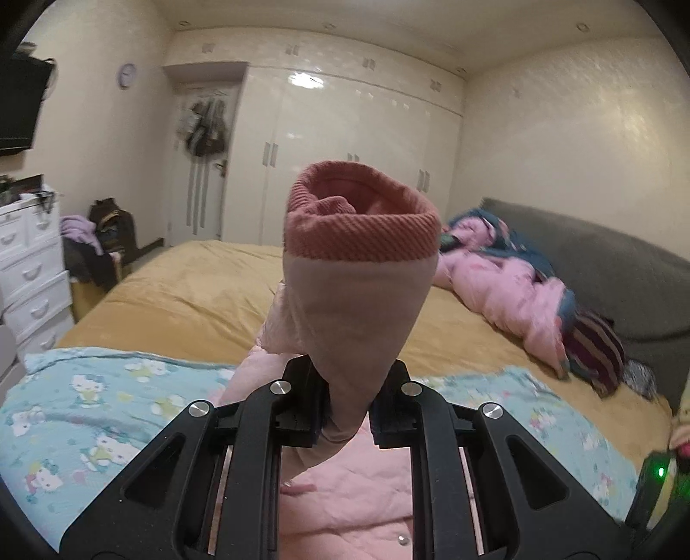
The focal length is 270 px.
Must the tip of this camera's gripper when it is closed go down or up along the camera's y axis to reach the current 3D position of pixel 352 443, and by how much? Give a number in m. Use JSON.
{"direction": "down", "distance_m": 0.234}

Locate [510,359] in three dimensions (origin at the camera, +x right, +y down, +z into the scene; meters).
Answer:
(0.584, 0.299, 0.767)

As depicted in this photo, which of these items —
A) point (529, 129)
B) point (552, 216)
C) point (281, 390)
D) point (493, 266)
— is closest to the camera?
point (281, 390)

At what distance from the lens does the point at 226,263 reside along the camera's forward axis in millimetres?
1228

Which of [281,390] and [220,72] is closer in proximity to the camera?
[281,390]

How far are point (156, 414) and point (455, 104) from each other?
3491 mm

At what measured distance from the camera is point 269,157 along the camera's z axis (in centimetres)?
229.3

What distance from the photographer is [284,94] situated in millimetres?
2094

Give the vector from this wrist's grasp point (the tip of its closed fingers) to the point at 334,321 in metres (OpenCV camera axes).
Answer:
(-0.002, -0.024, -0.068)

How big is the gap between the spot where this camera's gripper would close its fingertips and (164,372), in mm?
552

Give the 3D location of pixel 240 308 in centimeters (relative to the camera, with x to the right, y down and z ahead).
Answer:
(-34.5, 11.1, 83.4)

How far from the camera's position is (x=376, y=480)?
0.296 meters

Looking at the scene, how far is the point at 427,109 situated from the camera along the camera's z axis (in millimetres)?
2422

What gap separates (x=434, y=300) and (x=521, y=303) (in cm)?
44.6

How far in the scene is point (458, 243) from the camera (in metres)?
1.480

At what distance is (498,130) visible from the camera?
77.95 inches

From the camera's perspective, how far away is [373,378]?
0.232ft

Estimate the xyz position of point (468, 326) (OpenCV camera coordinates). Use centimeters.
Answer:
(51.6, 21.4, 100.8)

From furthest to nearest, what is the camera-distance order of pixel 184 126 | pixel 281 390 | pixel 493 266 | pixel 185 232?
pixel 185 232 → pixel 184 126 → pixel 493 266 → pixel 281 390

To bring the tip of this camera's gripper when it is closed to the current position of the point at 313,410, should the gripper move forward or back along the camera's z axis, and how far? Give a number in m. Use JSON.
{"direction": "back", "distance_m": 0.062}

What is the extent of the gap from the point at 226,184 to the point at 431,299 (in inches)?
83.39

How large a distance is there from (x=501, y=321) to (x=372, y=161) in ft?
6.876

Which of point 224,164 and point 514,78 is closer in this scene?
point 514,78

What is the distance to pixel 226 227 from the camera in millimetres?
2416

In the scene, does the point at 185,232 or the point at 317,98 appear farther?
the point at 185,232

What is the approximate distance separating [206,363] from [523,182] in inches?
94.79

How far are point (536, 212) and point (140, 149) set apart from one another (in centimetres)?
362.8
